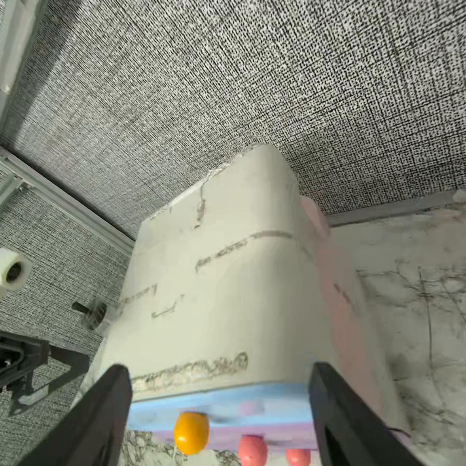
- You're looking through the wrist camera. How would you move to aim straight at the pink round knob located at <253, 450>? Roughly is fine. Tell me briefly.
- 3 cm right and 15 cm down.
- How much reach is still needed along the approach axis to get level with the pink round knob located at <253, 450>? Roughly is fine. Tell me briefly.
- Something like 5 cm.
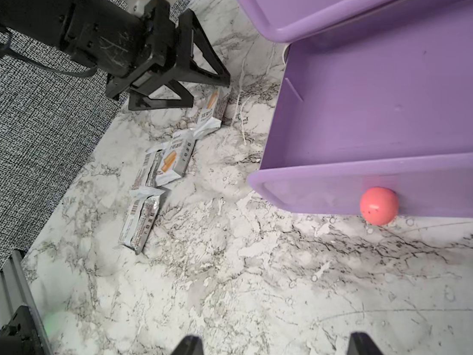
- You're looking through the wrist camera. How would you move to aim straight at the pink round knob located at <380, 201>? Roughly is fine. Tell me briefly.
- 7 cm right and 0 cm up.
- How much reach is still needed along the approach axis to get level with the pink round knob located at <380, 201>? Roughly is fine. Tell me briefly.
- Something like 10 cm.
